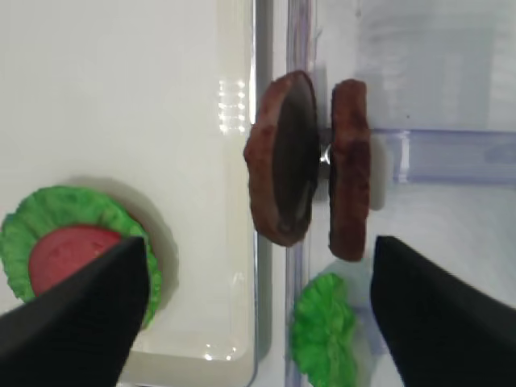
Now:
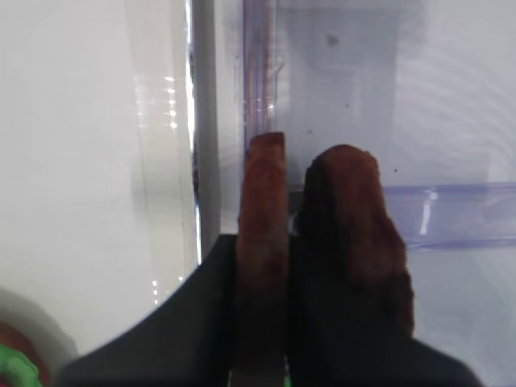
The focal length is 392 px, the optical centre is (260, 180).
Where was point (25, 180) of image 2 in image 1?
[147, 112]
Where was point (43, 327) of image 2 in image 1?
[151, 217]
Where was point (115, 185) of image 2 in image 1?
[202, 119]
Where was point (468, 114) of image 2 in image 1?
[468, 69]
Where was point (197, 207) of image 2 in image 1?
hidden
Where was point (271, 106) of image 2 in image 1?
[311, 62]
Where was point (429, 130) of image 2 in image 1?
[435, 81]
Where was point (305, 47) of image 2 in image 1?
[337, 18]
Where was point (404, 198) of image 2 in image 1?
[415, 137]
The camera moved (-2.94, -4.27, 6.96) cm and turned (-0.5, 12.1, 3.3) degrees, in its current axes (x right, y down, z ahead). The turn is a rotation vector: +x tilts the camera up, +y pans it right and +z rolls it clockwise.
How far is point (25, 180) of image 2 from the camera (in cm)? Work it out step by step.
Same point in image 1: (147, 112)
Lens distortion: small
Corrected for the turn = (147, 112) rotated by (0.5, -12.1, -3.3) degrees = (45, 112)
Shift in y = 112 - 180 = -68 px
Pixels from centre = 112 - 180 = -68 px
Depth = (focal length * move down - pixels from centre * move ahead) / shift = (392 * (-4.27) - (-68) * 6.96) / (-68) = (-1673.84 - (-473.28)) / (-68) = -1200.56 / (-68) = 17.7 cm
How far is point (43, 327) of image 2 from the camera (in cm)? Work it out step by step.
Same point in image 1: (151, 217)
Lens distortion: small
Corrected for the turn = (151, 217) rotated by (0.5, -12.1, -3.3) degrees = (57, 226)
Shift in y = 226 - 327 = -101 px
Pixels from centre = 226 - 180 = 46 px
Depth = (focal length * move down - pixels from centre * move ahead) / shift = (392 * (-4.27) - 46 * 6.96) / (-101) = (-1673.84 - 320.16) / (-101) = -1994 / (-101) = 19.7 cm
